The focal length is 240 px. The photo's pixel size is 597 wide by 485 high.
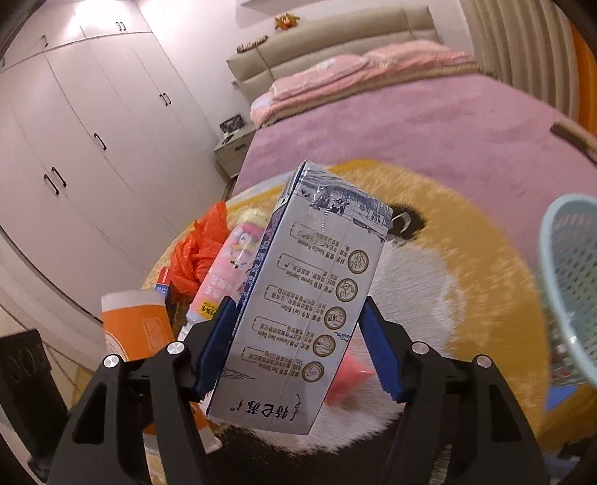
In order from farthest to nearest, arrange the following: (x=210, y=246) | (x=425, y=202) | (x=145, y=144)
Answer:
(x=145, y=144), (x=210, y=246), (x=425, y=202)

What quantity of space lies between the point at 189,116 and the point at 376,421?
2312 mm

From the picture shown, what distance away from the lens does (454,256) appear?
0.178m

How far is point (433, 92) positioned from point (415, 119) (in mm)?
425

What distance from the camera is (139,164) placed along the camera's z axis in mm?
1148

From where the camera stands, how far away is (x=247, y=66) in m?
1.540

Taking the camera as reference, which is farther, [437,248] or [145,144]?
[145,144]

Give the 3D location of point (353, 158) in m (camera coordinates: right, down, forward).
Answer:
(0.177, -0.274, 0.718)

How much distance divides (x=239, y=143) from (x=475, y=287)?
2085 mm

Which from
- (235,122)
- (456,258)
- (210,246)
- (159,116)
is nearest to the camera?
(456,258)

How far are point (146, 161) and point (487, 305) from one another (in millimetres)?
1656

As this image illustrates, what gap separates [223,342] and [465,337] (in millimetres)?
165

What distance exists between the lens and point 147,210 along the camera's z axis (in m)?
1.177

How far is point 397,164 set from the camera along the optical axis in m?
0.607

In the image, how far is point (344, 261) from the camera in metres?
0.110

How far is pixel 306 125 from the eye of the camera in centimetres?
110.9

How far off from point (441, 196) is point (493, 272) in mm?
108

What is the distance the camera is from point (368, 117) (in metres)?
0.908

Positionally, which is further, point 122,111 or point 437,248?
point 122,111

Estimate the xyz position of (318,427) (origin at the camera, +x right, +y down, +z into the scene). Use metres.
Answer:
(0.015, 0.142, 0.139)

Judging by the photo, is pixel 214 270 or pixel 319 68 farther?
pixel 319 68

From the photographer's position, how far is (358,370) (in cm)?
15.8

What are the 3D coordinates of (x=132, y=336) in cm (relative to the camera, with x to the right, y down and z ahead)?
(-11.1, 6.3, 11.9)
